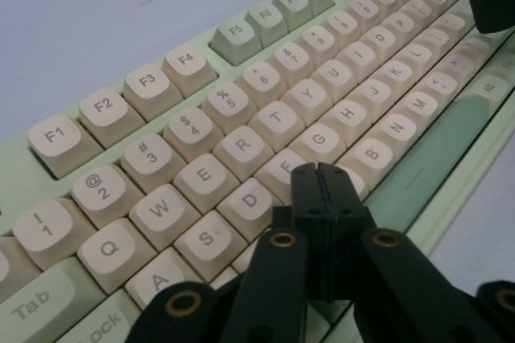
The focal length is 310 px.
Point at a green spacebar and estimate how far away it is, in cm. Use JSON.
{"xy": [399, 198], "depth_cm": 11.5}
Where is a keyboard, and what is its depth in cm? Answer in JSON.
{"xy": [365, 85], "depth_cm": 14.2}
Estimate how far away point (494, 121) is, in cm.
14.4
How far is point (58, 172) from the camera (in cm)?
11.0
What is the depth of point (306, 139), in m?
0.124
